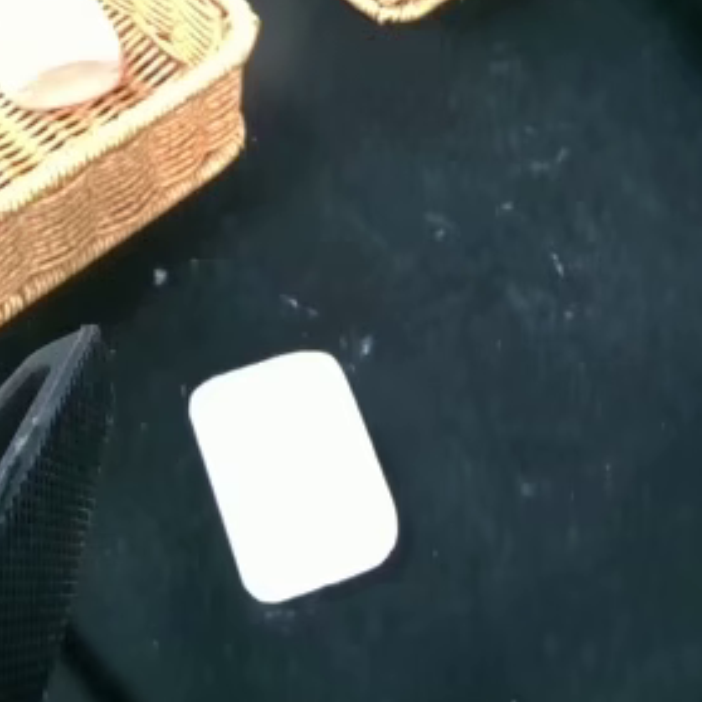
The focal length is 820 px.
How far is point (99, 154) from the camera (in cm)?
28.3
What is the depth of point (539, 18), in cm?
43.2
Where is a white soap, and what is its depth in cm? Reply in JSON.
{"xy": [285, 444], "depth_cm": 29.7}
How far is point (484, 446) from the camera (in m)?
0.33
